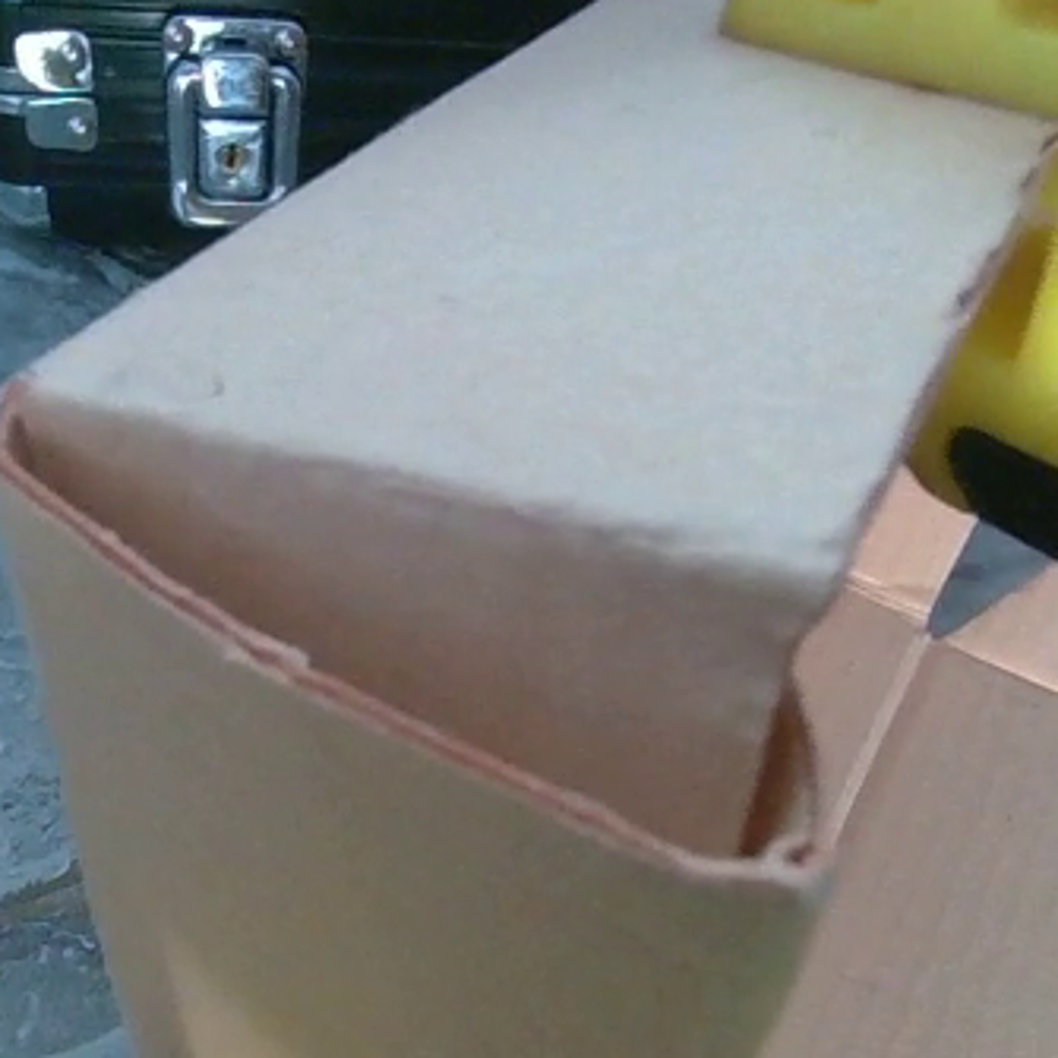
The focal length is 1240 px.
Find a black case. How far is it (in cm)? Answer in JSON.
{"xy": [165, 77], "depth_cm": 23.1}
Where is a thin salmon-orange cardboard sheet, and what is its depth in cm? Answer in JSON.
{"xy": [431, 529], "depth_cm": 5.0}
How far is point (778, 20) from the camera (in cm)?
7.3
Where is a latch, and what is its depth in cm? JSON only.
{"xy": [235, 67], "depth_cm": 22.7}
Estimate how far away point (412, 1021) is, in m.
0.06
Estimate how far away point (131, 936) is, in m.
0.08
